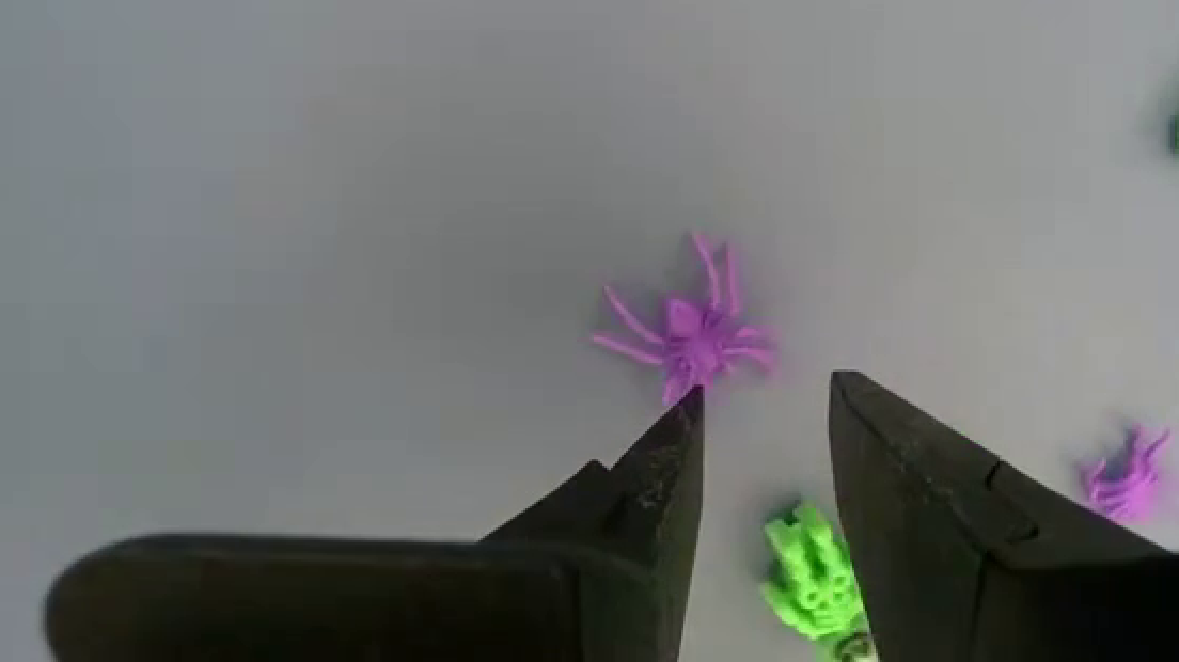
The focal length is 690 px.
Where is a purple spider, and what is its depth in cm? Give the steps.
Position in the image: (1122, 492)
Opposite edges: (1091, 468), (1163, 478)
Size in the image = sqrt((1163 - 1091)^2 + (478 - 468)^2) = 73 px
Physical size ≈ 1.7 cm
Distance from the camera = focal length * physical size / size in the image = 690 * 1.7 / 73 = 16.1 cm
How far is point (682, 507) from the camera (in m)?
0.070
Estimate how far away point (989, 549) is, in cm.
5.9
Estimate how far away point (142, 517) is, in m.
0.102
